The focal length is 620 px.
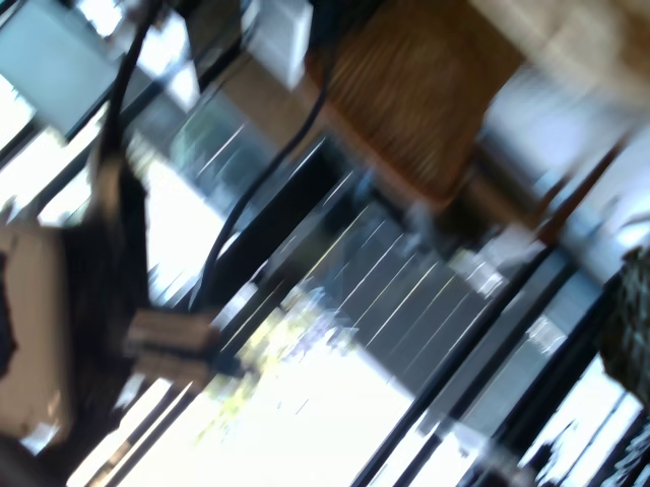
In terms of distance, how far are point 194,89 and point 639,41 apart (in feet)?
6.322

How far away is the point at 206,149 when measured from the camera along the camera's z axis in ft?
8.157

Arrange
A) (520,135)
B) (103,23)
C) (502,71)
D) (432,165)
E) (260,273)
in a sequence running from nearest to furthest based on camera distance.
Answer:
(432,165)
(502,71)
(103,23)
(520,135)
(260,273)

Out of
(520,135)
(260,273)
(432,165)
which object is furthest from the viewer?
(260,273)

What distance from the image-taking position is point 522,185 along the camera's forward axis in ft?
7.843

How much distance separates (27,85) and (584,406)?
2.352 meters

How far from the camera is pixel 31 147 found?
209.9 cm

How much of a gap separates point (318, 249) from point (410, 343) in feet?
1.885

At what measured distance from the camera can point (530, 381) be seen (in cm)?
258.6

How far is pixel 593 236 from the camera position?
8.626 ft

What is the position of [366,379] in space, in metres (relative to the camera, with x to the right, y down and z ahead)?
(0.190, 0.576, 2.689)

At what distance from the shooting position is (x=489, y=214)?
2026mm

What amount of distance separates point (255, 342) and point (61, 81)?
1278 mm

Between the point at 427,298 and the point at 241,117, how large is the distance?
1.099 m

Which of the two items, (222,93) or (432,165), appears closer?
(432,165)

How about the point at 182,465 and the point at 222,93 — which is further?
the point at 182,465

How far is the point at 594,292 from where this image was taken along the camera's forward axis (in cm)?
262.9

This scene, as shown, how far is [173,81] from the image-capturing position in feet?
7.123

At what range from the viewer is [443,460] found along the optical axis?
2562mm

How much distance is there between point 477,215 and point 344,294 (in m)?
0.809

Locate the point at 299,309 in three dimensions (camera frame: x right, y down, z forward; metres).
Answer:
(-0.101, 0.269, 2.659)

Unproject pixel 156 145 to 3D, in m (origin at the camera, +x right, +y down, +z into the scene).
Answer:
(-0.657, -0.405, 2.460)
